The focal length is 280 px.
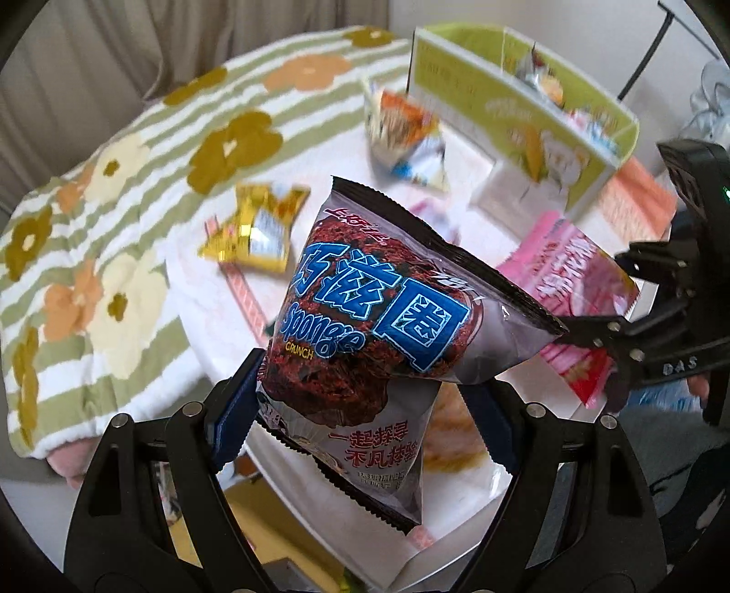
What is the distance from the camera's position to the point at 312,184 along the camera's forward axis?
307mm

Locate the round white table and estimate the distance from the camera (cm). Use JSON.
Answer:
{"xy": [205, 283], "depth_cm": 25.8}

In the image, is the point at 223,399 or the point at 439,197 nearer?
the point at 223,399

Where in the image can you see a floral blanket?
(114, 227)

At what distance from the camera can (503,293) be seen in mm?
79

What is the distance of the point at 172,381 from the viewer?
35.7cm

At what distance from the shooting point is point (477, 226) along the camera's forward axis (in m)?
0.287

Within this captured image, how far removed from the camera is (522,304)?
0.075m

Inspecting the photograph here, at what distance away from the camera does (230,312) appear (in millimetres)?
247

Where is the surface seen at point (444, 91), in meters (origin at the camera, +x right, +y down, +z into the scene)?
(0.106, -0.255, 0.307)

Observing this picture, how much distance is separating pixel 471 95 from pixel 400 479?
373 mm

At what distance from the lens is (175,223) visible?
0.487 metres

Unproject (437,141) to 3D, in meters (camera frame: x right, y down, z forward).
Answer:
(0.080, -0.153, 0.278)

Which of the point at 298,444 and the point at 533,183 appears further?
the point at 533,183

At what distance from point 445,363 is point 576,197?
0.975ft

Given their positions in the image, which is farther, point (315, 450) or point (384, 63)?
point (384, 63)

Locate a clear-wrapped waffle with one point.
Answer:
(456, 433)

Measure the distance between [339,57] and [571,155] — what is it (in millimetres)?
918

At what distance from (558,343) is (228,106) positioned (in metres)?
0.945

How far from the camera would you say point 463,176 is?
1.030ft
